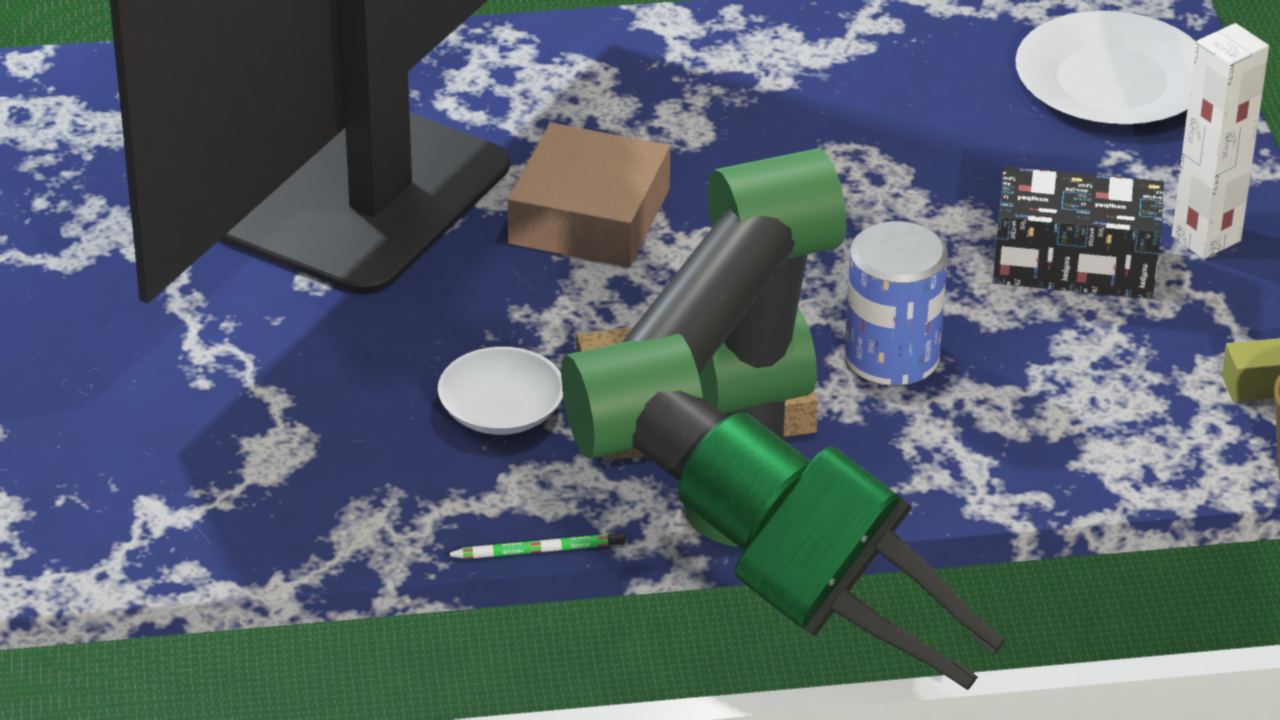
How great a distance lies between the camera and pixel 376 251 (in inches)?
115.93

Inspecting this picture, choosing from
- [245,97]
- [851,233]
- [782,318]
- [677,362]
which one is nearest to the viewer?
[677,362]

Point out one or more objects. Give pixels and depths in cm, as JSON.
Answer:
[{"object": "monitor", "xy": [290, 135], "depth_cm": 286.9}, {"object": "pen", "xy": [539, 546], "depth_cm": 268.2}]

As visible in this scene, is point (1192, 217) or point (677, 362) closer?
point (677, 362)

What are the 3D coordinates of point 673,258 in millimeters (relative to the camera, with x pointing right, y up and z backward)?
(27, 82, -2958)

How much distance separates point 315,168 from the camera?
9.940 feet

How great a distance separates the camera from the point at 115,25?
2.608 m

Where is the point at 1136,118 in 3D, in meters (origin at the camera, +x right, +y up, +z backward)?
(0.418, 0.203, -3.087)

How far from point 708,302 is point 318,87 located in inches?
22.74

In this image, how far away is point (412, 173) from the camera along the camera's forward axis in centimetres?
302.6

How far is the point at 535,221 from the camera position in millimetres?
2947

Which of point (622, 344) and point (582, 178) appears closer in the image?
point (622, 344)

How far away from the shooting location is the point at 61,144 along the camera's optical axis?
3.069m

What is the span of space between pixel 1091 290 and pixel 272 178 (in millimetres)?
656

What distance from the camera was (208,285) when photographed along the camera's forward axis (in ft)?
9.597

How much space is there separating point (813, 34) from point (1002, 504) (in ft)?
2.047

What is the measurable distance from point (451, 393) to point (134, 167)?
306 mm

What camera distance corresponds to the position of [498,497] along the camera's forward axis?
2733 millimetres
